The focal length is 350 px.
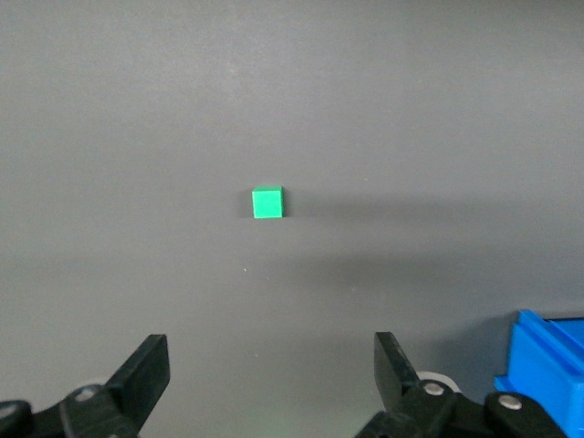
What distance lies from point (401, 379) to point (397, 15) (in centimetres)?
42.9

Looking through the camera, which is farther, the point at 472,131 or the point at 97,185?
the point at 97,185

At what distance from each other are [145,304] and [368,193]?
36.5cm

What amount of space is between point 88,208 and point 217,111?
0.748 ft

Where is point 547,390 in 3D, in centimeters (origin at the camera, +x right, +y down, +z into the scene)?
(31.9, 21.1, 44.3)

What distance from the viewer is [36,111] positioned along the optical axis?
45.4 centimetres

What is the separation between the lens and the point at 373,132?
45.1 cm

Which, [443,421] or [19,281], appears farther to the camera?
[19,281]

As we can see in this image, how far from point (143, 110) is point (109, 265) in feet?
0.75

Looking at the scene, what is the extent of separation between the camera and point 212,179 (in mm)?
474

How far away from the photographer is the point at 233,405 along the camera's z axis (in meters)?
0.58

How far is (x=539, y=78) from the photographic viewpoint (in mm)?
428

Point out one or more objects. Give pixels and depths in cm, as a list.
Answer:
- blue bin [547,374]: 44.2 cm
- green cube [267,203]: 45.6 cm

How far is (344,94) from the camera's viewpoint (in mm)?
439

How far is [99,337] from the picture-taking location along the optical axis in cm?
54.9

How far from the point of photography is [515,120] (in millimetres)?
443

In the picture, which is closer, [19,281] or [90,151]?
[90,151]

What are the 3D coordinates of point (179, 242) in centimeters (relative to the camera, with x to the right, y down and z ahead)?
(-16.4, 2.7, 50.1)
